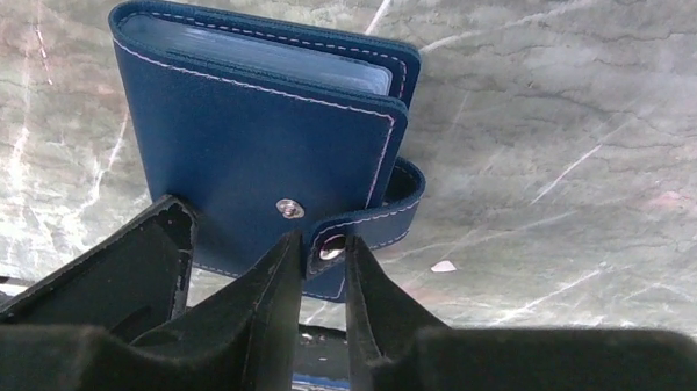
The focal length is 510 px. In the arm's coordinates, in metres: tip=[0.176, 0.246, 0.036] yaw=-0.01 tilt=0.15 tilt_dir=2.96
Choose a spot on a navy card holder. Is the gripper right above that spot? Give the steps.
Navy card holder: at (268, 100)
Going straight down, the gripper lands at: (322, 241)
Error right in the picture ≈ -0.012 m
Error up in the picture ≈ 0.046 m
Picture right, in the arm's axes = (cos(yaw), sin(yaw)) = (cos(-0.01), sin(-0.01)) = (1.000, -0.010)
Picture up, in the arm's axes = (-sin(yaw), cos(yaw)) = (0.010, 1.000)
Move = error right × picture right + error up × picture up = -0.012 × (1.000, -0.010) + 0.046 × (0.010, 1.000) = (-0.012, 0.046) m
Target = tip + move = (0.176, 0.246) + (-0.012, 0.046) = (0.164, 0.292) m
Length of the move = √((-0.012)² + 0.046²) = 0.048 m
Lined up (within 0.02 m)? 0.048 ≥ 0.02, so no
